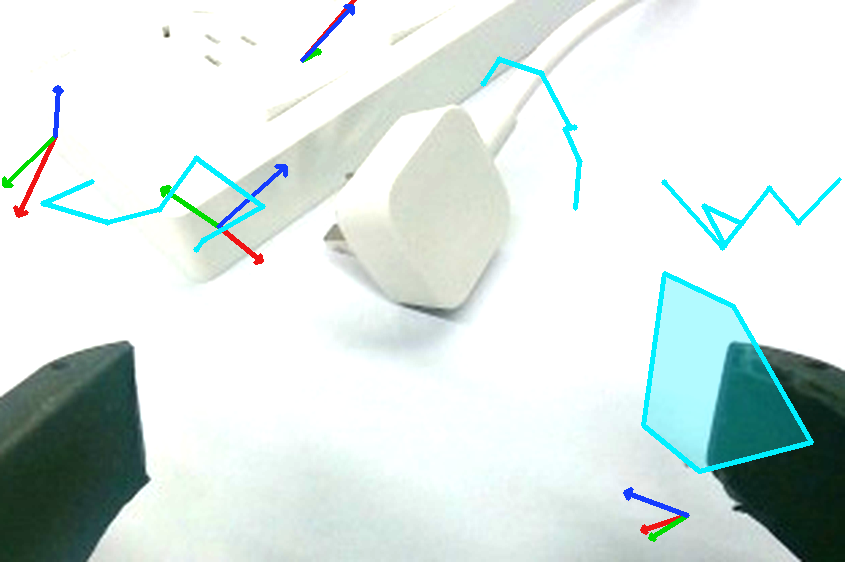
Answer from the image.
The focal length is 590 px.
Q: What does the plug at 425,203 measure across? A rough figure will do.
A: I'd estimate 4 centimeters.
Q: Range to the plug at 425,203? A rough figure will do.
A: Depth: 12 centimeters.
